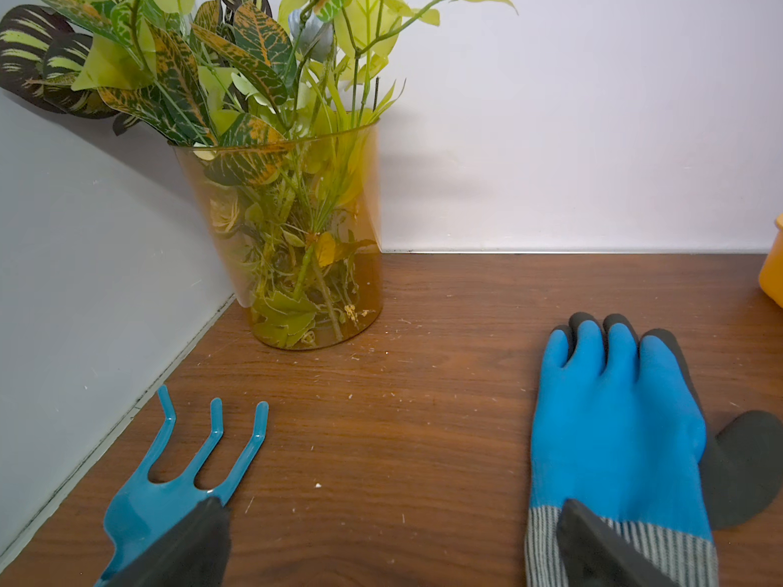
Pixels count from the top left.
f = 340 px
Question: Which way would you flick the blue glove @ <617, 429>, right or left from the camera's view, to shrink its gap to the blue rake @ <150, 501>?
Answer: Left

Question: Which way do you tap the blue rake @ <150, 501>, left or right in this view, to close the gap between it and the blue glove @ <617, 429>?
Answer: Right

